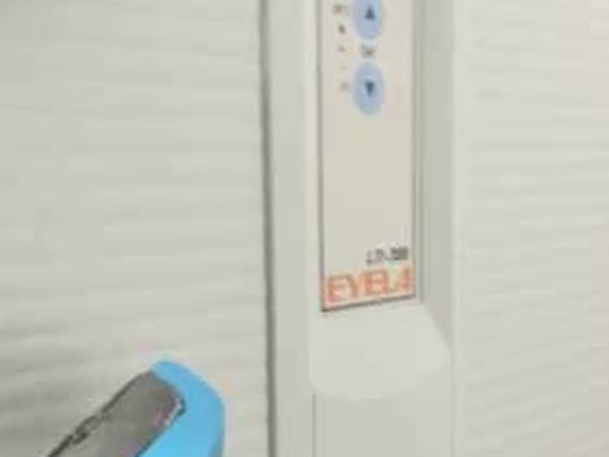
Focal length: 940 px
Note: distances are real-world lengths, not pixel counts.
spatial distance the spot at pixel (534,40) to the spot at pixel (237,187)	0.115 metres
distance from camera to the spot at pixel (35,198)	0.170 metres
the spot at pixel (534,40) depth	0.279 metres
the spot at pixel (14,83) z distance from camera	0.167 metres
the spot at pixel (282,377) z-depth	0.215 metres
